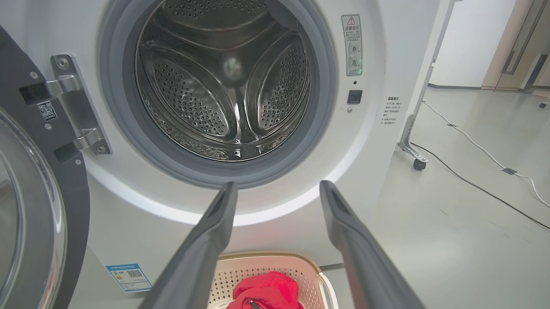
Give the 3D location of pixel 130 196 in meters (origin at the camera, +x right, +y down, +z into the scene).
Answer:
(-0.240, 0.077, 0.343)

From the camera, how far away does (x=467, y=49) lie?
7.779ft

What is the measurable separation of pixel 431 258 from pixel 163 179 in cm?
71.9

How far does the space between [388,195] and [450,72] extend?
267.7 centimetres

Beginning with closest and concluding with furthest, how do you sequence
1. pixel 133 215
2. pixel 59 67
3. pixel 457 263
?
pixel 59 67, pixel 133 215, pixel 457 263

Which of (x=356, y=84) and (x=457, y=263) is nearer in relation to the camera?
(x=356, y=84)

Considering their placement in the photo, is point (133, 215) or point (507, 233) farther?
point (507, 233)

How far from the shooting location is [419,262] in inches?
22.44

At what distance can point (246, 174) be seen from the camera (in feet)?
1.22

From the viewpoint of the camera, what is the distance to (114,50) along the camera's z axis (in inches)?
9.86

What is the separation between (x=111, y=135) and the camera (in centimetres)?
30.0

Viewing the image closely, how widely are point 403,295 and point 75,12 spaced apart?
1.213 feet

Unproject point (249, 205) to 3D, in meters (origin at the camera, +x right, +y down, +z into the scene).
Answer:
(-0.051, 0.105, 0.404)

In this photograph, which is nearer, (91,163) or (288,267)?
(91,163)

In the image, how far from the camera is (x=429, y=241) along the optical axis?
2.080ft

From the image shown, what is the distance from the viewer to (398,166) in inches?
40.43

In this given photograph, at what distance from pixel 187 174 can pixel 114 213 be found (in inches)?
5.59

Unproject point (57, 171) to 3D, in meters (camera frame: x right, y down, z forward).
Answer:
(-0.241, 0.022, 0.220)

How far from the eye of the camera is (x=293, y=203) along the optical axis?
0.41 metres

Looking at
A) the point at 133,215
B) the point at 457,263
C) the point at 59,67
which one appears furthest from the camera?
the point at 457,263

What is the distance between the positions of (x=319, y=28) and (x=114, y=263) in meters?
0.56

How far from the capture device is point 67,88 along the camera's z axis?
9.20 inches

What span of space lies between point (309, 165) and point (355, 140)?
0.09 metres
